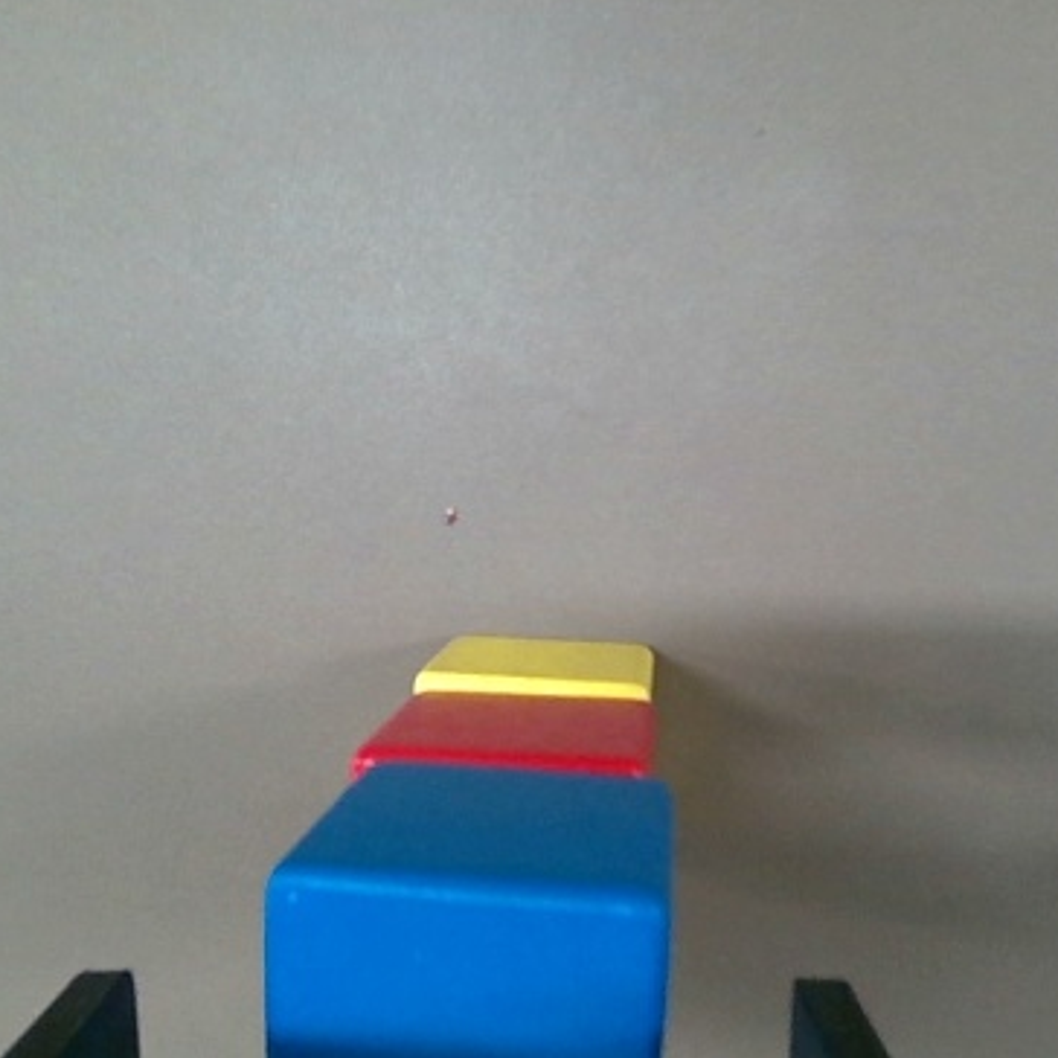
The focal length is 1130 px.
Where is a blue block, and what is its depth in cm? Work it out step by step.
Location: (463, 902)
Edges: (270, 993), (664, 1018)
Apparent span = sqrt((664 - 270)^2 + (1018 - 993)^2) = 395 px
True span ≈ 4.6 cm
Distance from the camera = focal length * true span / apparent span = 1130 * 4.6 / 395 = 13.2 cm
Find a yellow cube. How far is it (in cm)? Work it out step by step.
Location: (536, 667)
Edges: (429, 663), (653, 670)
Apparent span = sqrt((653 - 429)^2 + (670 - 663)^2) = 224 px
True span ≈ 5.0 cm
Distance from the camera = focal length * true span / apparent span = 1130 * 5.0 / 224 = 25.2 cm
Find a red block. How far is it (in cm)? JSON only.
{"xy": [501, 742], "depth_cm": 17.8}
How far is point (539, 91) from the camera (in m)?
0.261
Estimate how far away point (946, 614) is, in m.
0.269
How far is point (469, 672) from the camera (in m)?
0.237
